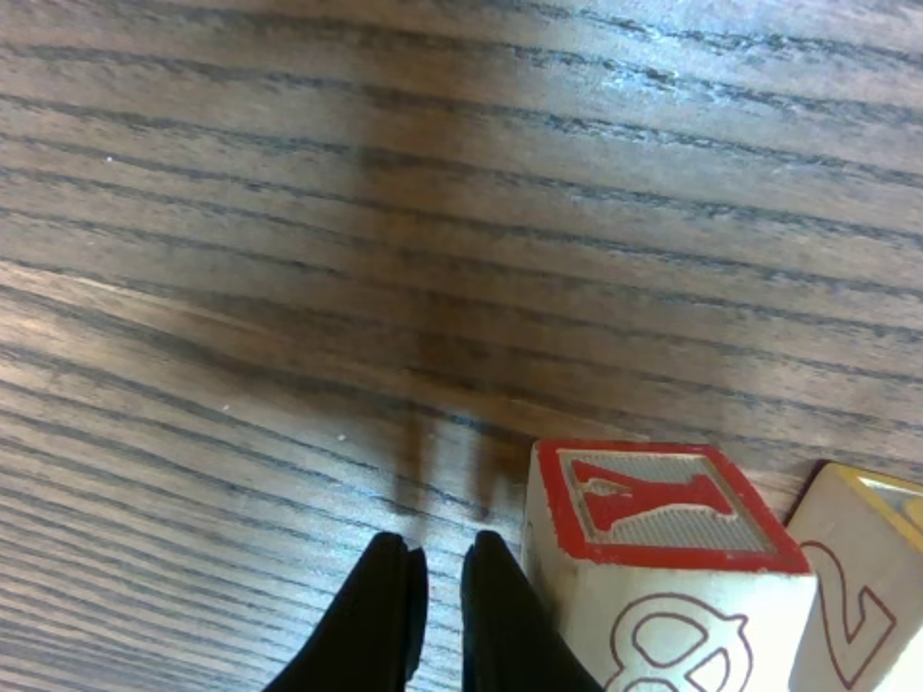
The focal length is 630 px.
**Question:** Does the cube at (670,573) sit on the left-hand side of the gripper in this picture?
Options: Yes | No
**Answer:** No

